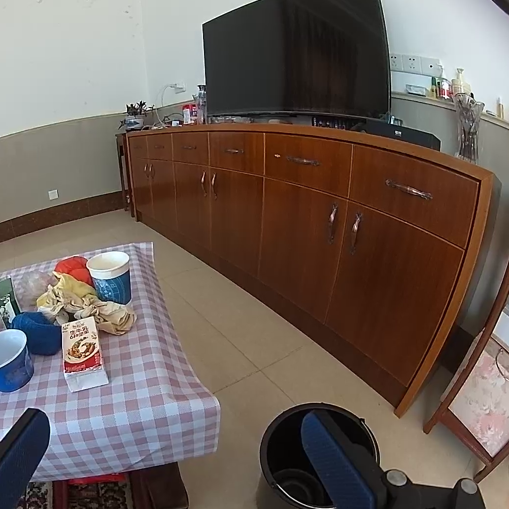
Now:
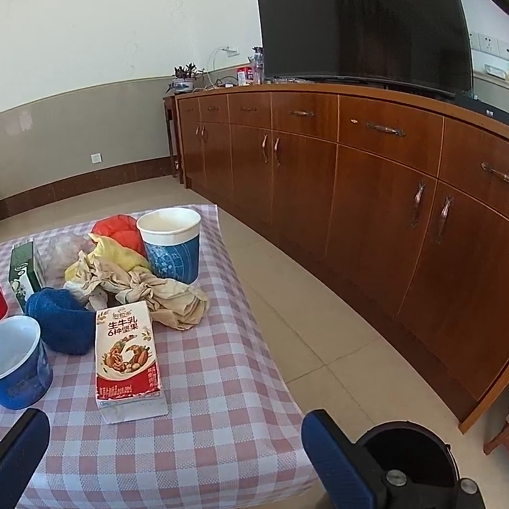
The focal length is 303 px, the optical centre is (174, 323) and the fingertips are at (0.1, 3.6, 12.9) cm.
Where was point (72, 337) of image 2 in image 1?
[46, 343]
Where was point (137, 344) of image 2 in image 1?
[88, 342]
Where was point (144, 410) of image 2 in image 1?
[93, 381]
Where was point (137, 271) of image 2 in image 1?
[88, 297]
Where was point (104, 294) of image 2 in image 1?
[65, 314]
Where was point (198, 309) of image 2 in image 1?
[129, 320]
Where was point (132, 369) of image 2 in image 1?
[85, 355]
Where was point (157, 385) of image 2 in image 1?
[101, 363]
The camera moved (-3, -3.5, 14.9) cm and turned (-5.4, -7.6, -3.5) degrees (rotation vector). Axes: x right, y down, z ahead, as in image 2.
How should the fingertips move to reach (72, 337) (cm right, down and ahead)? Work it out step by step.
Match in image 1: (46, 343)
Lens distortion: small
Without the rotation = (46, 343) rotated by (5.4, 7.6, 3.5) degrees = (91, 308)
Disparity in y = 308 - 337 = -29 px
Pixels from centre = 308 - 323 = -15 px
Depth = (focal length · move down - pixels from centre · move ahead) / disparity = (303 · (-3.5) - (-15) · 14.9) / (-29) = (-1060.5 - (-223.5)) / (-29) = -837 / (-29) = 28.9 cm
Right of the camera ≈ -10.1 cm
Down from the camera ≈ 1.4 cm
From the fingertips = (right, down, depth) - fingertips = (-10.1, 1.4, 28.9) - (0.1, 3.6, 12.9) = (-10.2, -2.2, 16.0) cm
Between the fingers? no
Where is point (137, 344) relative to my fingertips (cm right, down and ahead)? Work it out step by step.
Match in image 1: (88, 342)
Lens distortion: small
Without the rotation = (88, 342) rotated by (5.4, 7.6, 3.5) degrees = (130, 309)
Disparity in y = 309 - 344 = -35 px
Pixels from centre = 309 - 323 = -14 px
Depth = (focal length · move down - pixels from centre · move ahead) / disparity = (303 · (-3.5) - (-14) · 14.9) / (-35) = (-1060.5 - (-208.6)) / (-35) = -851.9 / (-35) = 24.3 cm
Right of the camera = (x - centre x) · depth / focal length = (137 - 174) · 24.3 / 303 = -3.0 cm
Down from the camera = (y - centre y) · depth / focal length = (344 - 323) · 24.3 / 303 = 1.7 cm
From the fingertips = (right, down, depth) - fingertips = (-3.0, 1.7, 24.3) - (0.1, 3.6, 12.9) = (-3.1, -1.9, 11.4) cm
Between the fingers? no
